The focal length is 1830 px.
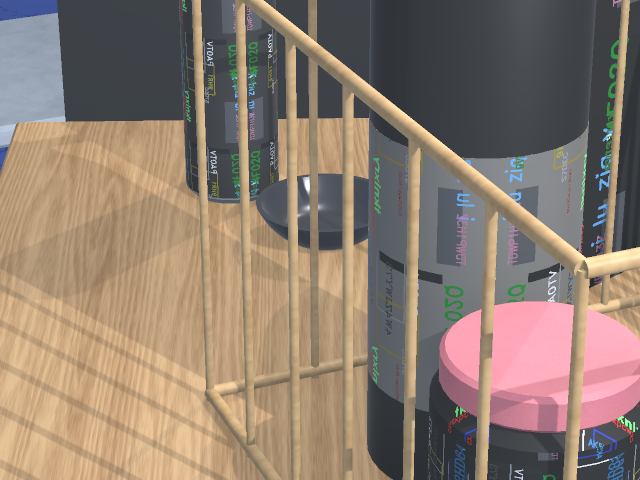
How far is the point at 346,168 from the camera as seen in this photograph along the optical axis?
630mm

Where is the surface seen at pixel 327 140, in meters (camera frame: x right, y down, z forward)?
(0.005, -0.061, 1.114)

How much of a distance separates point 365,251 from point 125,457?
0.752ft

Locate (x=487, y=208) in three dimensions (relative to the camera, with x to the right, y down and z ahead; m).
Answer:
(0.049, -0.009, 0.532)

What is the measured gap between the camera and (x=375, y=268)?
74.9cm

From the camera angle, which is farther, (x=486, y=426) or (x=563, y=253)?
(x=486, y=426)

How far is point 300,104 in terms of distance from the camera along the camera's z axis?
1.49 metres

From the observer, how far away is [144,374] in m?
0.86

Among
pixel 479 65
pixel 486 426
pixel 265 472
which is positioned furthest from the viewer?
pixel 265 472

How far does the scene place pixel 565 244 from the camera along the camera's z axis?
0.49 meters

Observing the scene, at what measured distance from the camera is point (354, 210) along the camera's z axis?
100.7 cm

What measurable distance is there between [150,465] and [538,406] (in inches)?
8.28

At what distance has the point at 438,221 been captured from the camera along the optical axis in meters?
0.71

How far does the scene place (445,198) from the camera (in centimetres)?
70.6

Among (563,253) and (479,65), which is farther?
(479,65)

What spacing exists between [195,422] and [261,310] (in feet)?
0.36

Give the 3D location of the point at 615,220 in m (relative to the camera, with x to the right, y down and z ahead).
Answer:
(0.150, -0.010, 0.931)

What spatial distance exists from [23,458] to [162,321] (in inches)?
5.30

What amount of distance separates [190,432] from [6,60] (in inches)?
72.89

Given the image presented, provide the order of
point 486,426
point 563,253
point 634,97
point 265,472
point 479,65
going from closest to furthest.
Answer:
1. point 563,253
2. point 486,426
3. point 479,65
4. point 265,472
5. point 634,97

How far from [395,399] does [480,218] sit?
96 millimetres

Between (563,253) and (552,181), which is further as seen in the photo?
(552,181)

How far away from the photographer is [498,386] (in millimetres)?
654
